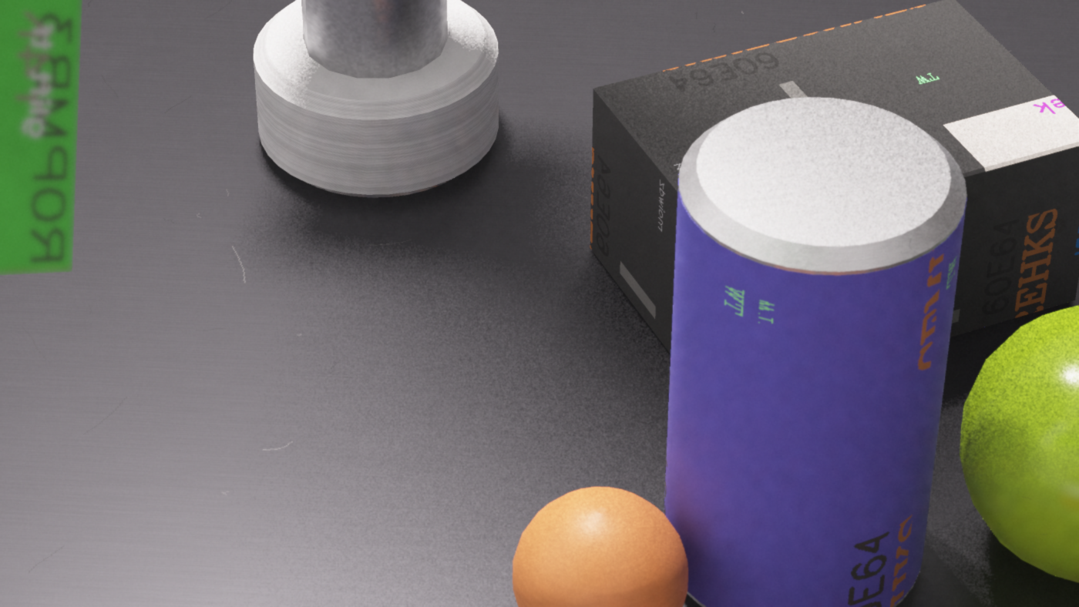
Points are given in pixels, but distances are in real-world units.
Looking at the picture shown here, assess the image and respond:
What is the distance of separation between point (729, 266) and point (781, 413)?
0.132 feet

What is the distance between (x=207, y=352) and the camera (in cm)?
78.8

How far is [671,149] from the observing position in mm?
766

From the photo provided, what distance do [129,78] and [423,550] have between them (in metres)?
0.24

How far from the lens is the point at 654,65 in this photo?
900 millimetres

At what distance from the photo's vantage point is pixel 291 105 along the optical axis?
0.83 meters

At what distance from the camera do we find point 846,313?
0.63 m

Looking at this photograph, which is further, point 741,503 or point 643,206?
point 643,206

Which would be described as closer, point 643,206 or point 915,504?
point 915,504

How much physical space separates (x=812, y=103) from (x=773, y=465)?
0.09 metres

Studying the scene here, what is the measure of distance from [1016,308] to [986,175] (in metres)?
0.05

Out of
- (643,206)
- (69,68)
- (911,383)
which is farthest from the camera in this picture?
(643,206)

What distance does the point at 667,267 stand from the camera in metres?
0.77

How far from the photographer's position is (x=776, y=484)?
2.190 ft

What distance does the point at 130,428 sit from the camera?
763 mm

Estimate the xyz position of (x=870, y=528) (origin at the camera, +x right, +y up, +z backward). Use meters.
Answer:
(0.079, -0.054, -0.680)

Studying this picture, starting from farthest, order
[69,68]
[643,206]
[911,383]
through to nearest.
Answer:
[643,206]
[911,383]
[69,68]

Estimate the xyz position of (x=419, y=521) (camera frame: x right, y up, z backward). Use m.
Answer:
(-0.031, -0.057, -0.735)

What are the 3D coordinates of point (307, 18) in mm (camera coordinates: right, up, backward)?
(-68, 84, -832)

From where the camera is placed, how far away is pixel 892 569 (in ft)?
2.28

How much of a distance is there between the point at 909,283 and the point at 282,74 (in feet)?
0.86

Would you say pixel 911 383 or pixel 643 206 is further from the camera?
pixel 643 206

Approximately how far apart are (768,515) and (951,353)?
135 mm
